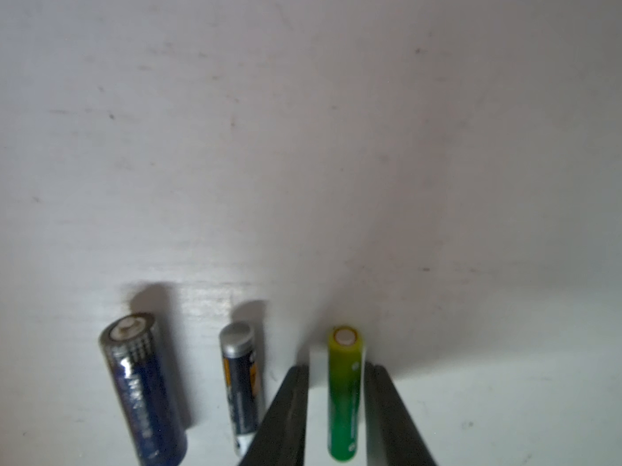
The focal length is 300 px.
Operator: Which direction, up or down in its own view, must the hand go to point right at the green battery at (346, 340)?
a. down
b. up
Robot: b
Operator: What's the left-right separation from the fingertips to the blue battery at (130, 341)?
a. 2 inches right
b. 2 inches left
Robot: b
